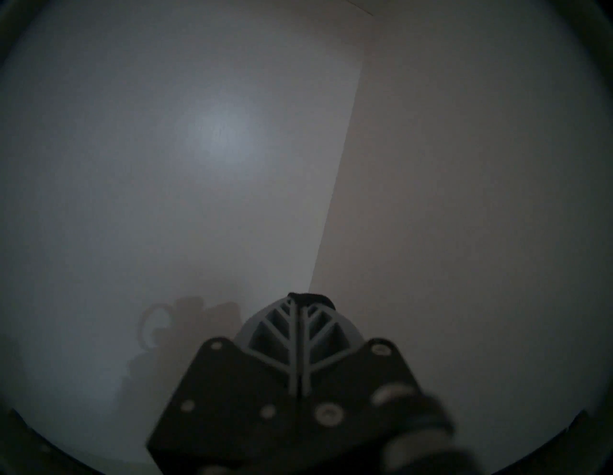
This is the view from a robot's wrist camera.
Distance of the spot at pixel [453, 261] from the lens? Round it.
19 centimetres
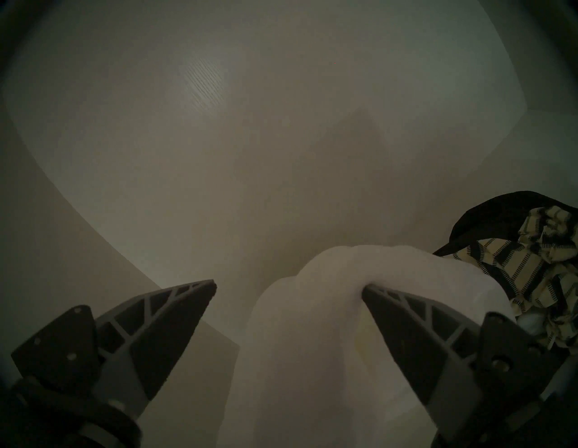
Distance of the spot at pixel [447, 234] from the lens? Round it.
38 centimetres
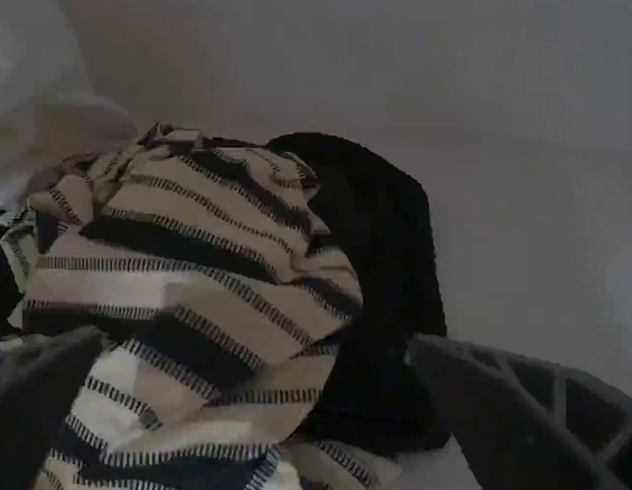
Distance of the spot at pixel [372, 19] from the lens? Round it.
44 centimetres
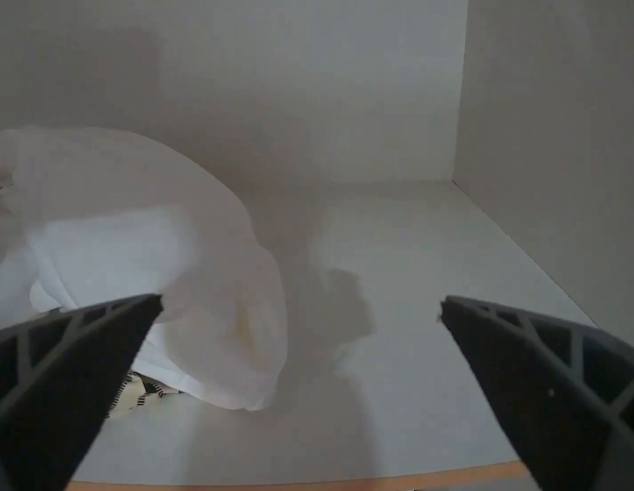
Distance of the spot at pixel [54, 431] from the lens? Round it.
7 centimetres
